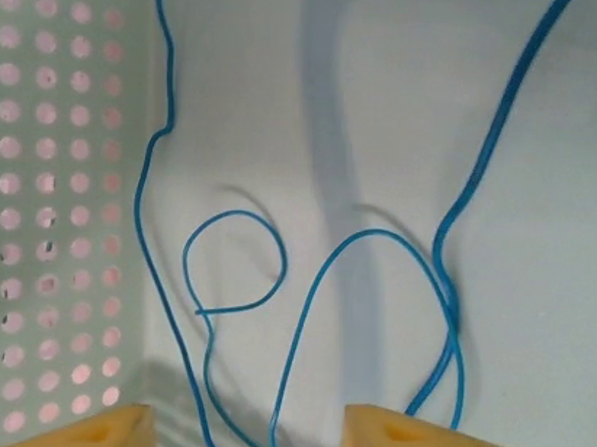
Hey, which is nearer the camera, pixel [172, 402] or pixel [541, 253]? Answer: pixel [541, 253]
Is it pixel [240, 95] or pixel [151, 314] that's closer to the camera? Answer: pixel [240, 95]
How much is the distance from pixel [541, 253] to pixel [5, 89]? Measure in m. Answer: 0.201
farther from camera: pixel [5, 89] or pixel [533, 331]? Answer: pixel [5, 89]
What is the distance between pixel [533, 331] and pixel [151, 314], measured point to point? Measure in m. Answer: 0.178
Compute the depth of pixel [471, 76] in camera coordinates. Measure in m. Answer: 0.162
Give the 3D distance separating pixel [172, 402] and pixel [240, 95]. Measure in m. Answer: 0.148
